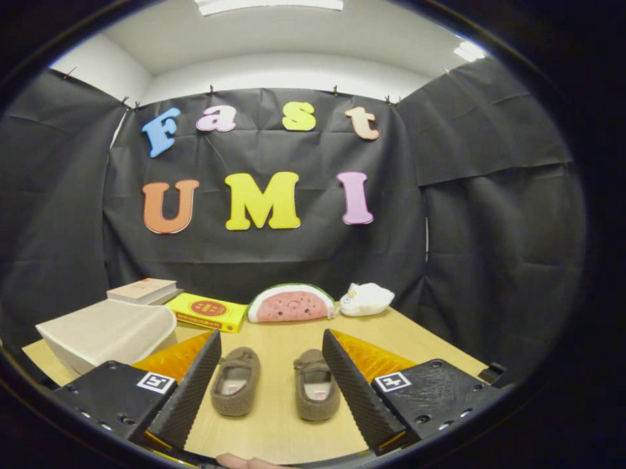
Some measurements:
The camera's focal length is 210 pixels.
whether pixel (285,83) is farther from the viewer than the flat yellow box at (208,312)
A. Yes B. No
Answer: A
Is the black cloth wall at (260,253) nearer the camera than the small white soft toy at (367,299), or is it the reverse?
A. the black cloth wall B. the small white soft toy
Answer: B
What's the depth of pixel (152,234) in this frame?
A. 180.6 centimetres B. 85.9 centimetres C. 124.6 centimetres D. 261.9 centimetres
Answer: B
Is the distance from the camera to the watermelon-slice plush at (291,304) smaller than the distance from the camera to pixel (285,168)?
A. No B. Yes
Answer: B
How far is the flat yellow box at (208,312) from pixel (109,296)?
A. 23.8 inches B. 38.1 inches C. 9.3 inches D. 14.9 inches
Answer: D
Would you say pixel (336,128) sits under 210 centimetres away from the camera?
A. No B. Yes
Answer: B
